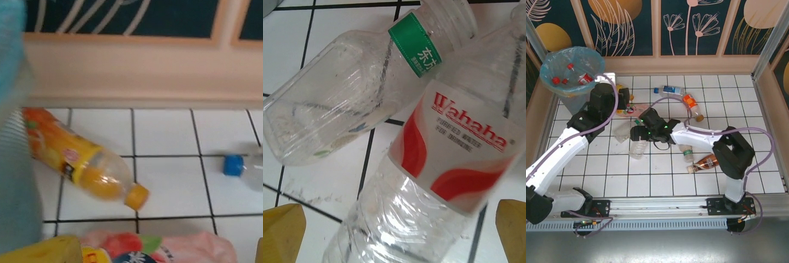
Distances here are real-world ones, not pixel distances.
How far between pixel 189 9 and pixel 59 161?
0.912ft

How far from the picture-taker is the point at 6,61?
0.644ft

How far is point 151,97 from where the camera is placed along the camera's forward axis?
587 millimetres

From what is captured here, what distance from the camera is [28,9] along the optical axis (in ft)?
1.573

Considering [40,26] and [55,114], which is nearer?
[40,26]

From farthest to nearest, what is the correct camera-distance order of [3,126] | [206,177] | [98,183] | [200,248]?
[206,177]
[98,183]
[200,248]
[3,126]

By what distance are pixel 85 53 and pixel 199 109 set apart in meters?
0.208

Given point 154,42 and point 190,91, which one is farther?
point 190,91

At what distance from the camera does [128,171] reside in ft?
1.449

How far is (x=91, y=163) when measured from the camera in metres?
0.423

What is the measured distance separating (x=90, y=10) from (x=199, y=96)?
23.3 cm

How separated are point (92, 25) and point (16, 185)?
294 millimetres

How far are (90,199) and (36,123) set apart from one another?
0.400ft

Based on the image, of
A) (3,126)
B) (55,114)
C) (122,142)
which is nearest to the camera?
(3,126)

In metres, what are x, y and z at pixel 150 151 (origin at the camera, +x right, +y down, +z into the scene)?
(0.029, 0.030, 0.511)

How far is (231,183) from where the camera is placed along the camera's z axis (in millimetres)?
476

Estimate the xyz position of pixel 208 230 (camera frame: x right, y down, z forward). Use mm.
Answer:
(99, 128, 428)

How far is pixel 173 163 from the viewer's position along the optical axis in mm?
497

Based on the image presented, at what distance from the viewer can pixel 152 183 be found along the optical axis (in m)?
0.474

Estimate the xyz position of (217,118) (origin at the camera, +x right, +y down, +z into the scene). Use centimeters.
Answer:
(14.4, -2.2, 56.0)

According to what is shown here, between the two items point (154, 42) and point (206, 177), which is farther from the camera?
point (154, 42)

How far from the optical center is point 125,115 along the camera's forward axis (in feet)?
1.833

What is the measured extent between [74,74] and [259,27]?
30.2 centimetres
